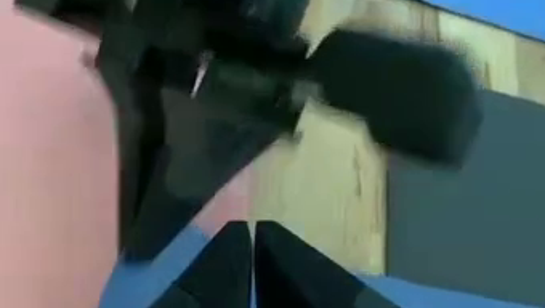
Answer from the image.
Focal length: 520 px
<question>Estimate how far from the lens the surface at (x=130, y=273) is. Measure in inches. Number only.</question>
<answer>9.0</answer>
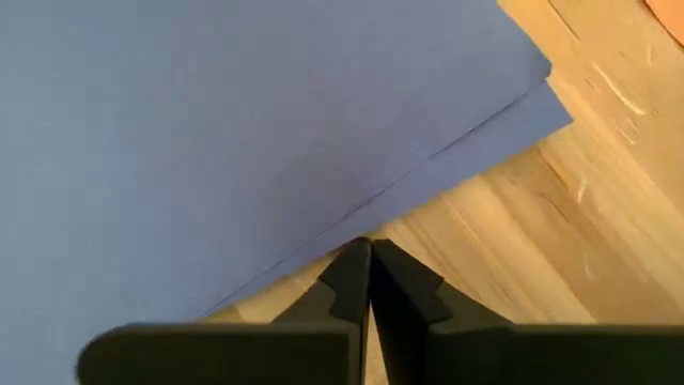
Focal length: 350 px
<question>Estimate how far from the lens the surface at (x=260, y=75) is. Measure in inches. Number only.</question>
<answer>4.3</answer>
